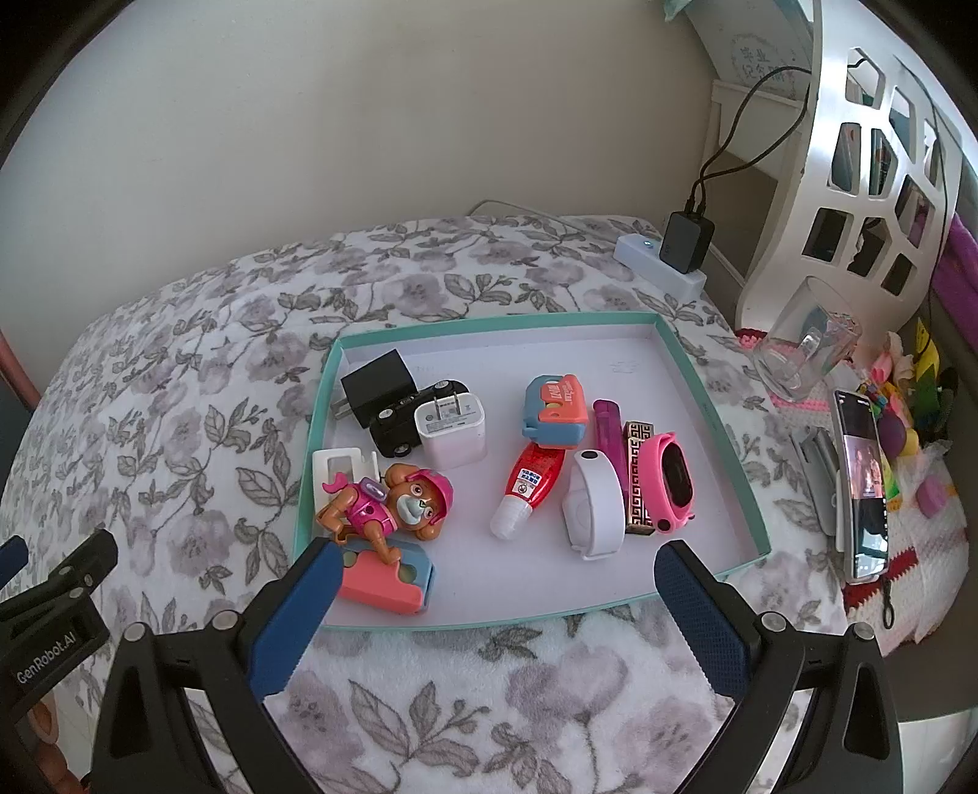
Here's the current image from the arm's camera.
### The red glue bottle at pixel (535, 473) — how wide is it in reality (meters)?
0.024 meters wide.

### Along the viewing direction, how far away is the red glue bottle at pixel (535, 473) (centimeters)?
I'd estimate 23.2 centimeters.

